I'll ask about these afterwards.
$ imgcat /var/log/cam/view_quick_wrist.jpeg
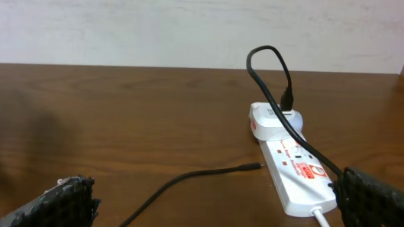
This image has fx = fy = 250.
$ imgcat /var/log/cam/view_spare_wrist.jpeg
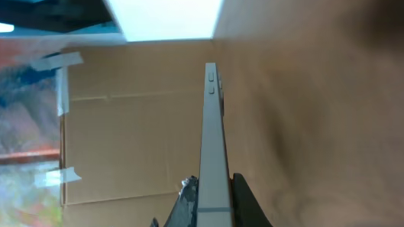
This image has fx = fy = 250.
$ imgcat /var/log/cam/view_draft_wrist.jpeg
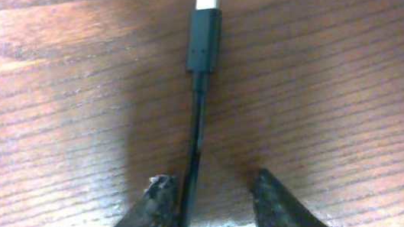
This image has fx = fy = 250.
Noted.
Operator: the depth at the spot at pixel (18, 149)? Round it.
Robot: 10 centimeters
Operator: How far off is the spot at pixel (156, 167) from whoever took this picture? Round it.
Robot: 10 centimeters
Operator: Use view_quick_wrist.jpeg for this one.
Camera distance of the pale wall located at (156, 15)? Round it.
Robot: 54 centimeters
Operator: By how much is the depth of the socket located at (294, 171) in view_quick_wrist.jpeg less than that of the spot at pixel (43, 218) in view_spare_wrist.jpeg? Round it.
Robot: 63 centimeters
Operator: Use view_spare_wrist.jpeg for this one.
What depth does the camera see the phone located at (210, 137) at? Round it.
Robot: 10 centimeters
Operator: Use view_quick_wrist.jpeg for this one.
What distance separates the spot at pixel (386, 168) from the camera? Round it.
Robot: 34 centimeters
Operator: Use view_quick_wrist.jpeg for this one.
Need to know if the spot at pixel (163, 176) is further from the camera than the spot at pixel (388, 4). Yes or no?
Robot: no
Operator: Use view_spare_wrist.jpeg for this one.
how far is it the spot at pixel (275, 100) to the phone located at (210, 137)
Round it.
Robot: 34 centimeters
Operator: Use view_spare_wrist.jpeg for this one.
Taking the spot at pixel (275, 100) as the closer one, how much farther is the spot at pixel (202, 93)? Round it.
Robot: 57 centimeters
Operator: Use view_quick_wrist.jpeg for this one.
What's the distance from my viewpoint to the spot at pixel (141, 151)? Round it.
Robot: 36 centimeters
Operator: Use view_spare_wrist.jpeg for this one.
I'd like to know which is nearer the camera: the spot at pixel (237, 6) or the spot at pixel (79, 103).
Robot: the spot at pixel (237, 6)
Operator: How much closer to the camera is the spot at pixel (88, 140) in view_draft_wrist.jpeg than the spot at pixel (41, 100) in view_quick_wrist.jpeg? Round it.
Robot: 36 centimeters
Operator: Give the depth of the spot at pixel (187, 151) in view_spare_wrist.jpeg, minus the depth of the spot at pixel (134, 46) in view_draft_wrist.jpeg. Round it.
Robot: 85 centimeters
